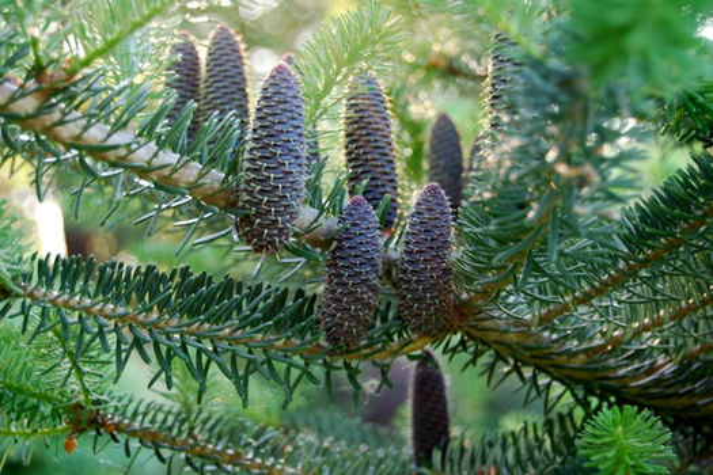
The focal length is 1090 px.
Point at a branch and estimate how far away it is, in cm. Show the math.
Location: (216, 331)
Edges: (0, 287), (428, 344)
Size in pixels = sqrt((428 - 0)**2 + (344 - 287)**2) = 432 px
Physical size ~ 19.6 cm
Distance from the camera = focal length * physical size / size in pixels = 1090 * 19.6 / 432 = 49.5 cm
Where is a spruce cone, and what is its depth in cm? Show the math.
Location: (273, 164)
Edges: (261, 251), (284, 64)
Size in pixels = sqrt((284 - 261)**2 + (251 - 64)**2) = 188 px
Physical size ~ 8.2 cm
Distance from the camera = focal length * physical size / size in pixels = 1090 * 8.2 / 188 = 47.5 cm
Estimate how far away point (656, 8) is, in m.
0.315
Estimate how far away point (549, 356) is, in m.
0.578
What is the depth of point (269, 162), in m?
0.471
